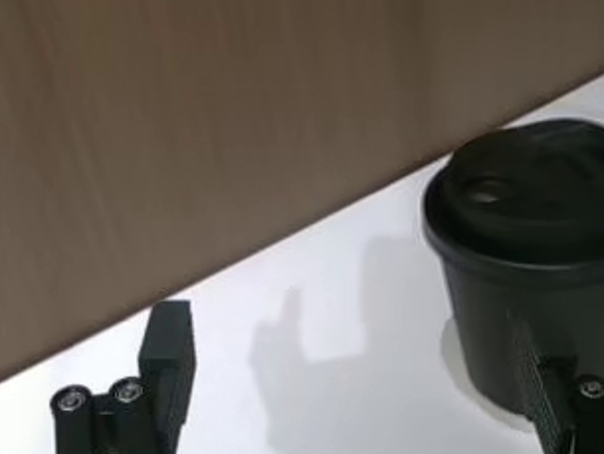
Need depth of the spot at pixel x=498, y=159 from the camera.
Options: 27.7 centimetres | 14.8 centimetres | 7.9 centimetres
27.7 centimetres
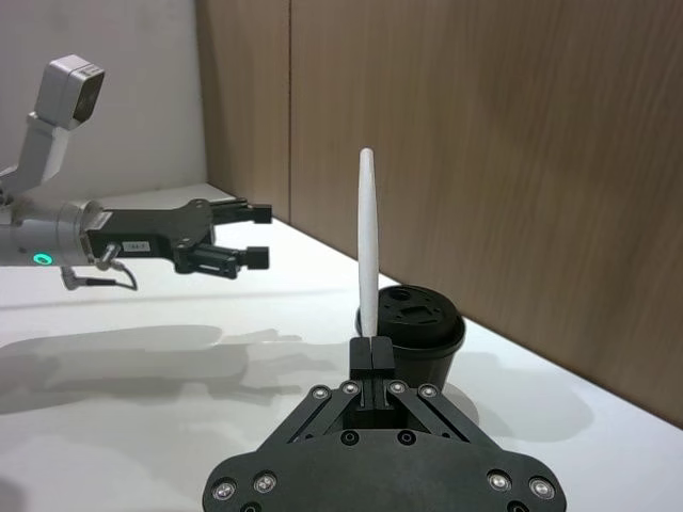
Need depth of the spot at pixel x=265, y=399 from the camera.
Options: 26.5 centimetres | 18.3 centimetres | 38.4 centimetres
38.4 centimetres
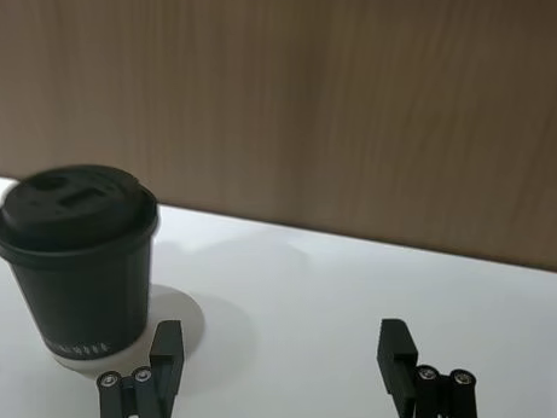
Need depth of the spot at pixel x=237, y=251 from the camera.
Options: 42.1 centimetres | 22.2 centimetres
42.1 centimetres
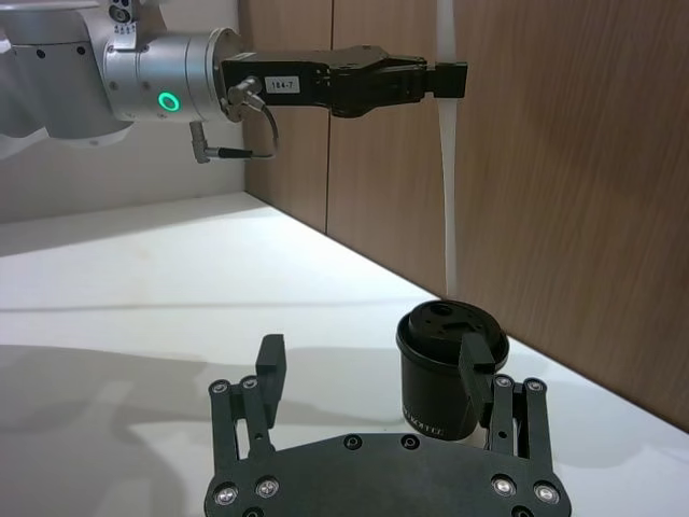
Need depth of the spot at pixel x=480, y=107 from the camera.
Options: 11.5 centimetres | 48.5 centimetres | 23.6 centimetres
48.5 centimetres
